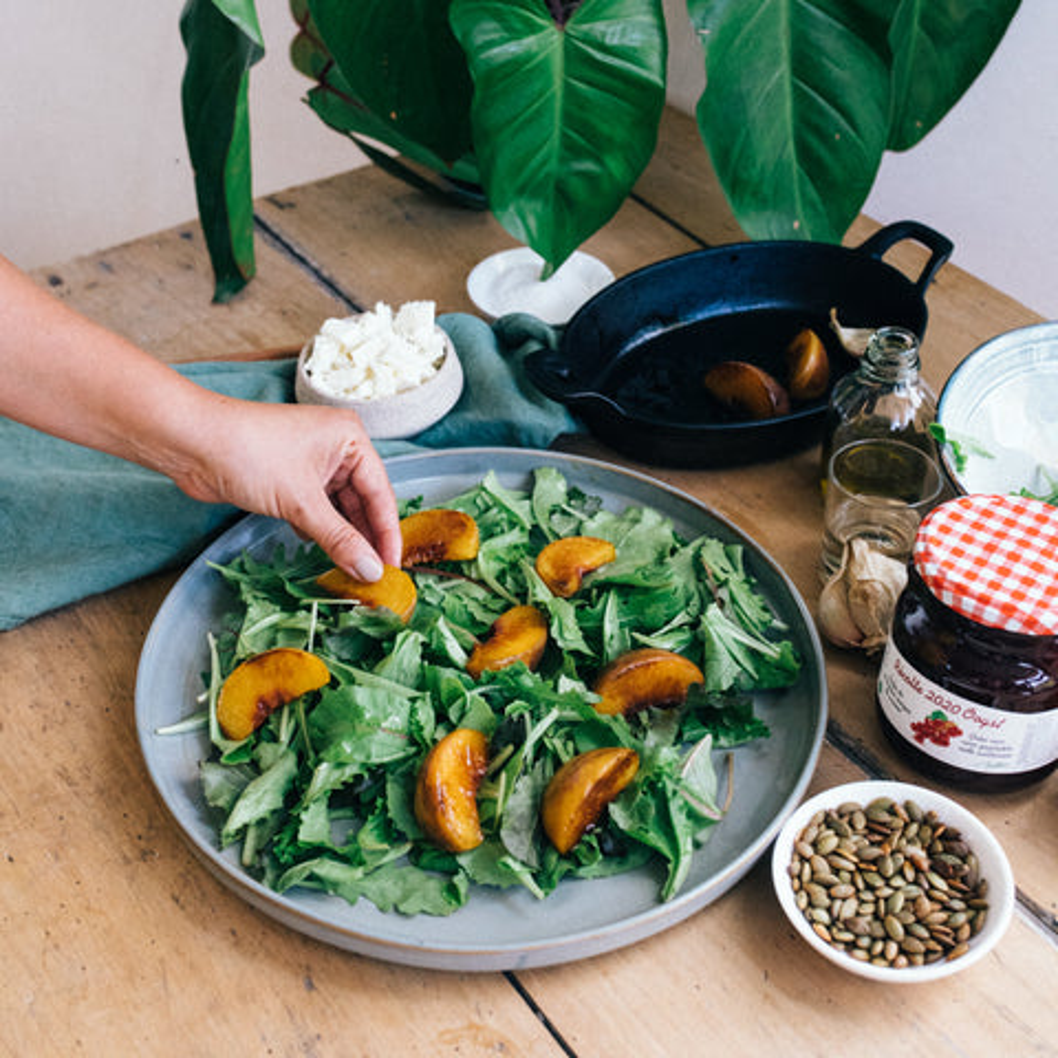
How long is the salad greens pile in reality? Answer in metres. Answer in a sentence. It measures roughly 0.261 meters.
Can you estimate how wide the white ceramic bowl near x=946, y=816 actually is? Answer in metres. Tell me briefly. Roughly 0.100 meters.
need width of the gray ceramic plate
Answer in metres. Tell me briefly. Probably around 0.287 meters.
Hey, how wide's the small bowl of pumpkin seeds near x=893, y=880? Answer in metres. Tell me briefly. 0.101 meters, roughly.
